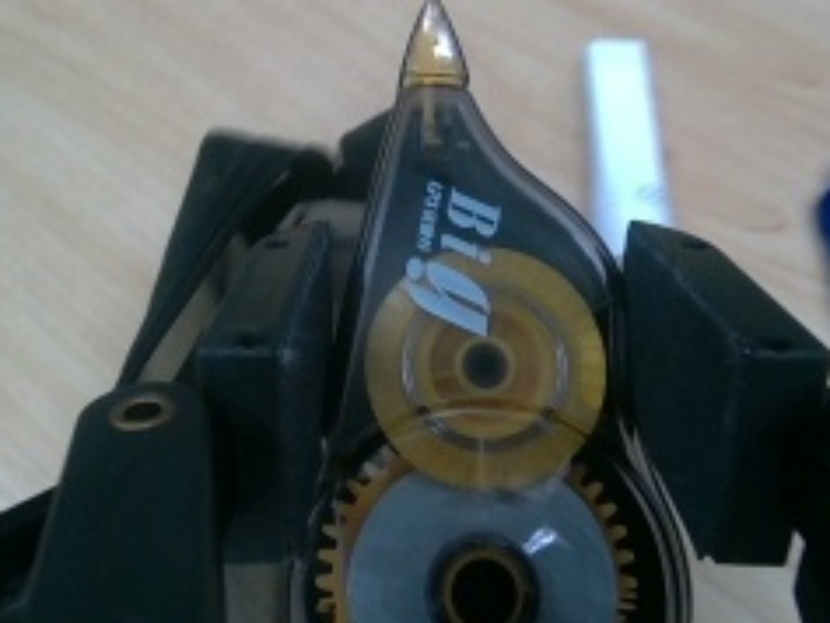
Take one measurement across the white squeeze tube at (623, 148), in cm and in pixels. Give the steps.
Physical span ≈ 2.1 cm
Endpoints: (591, 149), (661, 147)
Apparent span = √((661 - 591)² + (149 - 147)²) = 70 px
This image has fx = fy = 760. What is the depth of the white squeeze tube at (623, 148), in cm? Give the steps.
Depth = focal length × physical span / apparent span = 760 × 2.1 / 70 = 22.8 cm
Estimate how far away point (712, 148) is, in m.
0.261
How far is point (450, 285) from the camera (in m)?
0.094
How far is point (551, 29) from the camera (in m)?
0.292
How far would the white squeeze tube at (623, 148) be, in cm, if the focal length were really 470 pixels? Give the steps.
Depth = focal length × physical span / apparent span = 470 × 2.1 / 70 = 14.1 cm
